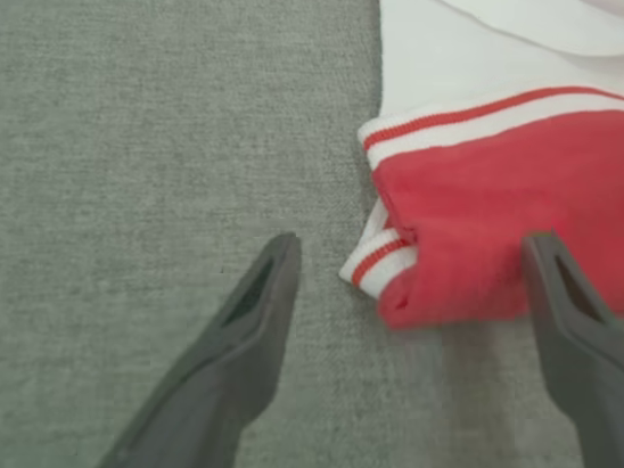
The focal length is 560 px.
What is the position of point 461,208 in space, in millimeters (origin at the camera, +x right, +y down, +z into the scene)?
(33, -5, 119)

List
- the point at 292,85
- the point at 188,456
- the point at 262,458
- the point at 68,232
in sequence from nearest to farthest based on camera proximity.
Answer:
the point at 188,456
the point at 262,458
the point at 68,232
the point at 292,85

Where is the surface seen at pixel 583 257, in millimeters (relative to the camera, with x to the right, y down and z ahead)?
(63, 6, 120)

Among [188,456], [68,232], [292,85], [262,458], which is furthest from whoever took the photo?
[292,85]

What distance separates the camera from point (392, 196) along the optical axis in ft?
0.402

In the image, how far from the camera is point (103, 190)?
13.3cm

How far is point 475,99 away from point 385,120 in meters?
0.026

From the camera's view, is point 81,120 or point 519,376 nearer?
point 519,376

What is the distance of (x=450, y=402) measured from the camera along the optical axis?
109 mm

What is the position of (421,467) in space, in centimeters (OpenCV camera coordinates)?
(2.1, 4.4, 10.2)

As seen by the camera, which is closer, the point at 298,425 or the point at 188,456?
the point at 188,456

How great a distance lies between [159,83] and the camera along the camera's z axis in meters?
0.156

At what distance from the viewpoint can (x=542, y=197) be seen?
0.397 ft

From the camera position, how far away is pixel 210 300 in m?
0.118

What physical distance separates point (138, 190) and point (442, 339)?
77mm

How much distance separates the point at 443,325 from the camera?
0.118 meters

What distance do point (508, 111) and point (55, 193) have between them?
0.367 feet

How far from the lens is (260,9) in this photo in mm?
184

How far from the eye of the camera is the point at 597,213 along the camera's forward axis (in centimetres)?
12.4

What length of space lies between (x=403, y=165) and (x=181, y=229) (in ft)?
0.170

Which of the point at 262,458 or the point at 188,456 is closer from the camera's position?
the point at 188,456

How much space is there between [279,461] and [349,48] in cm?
12.6
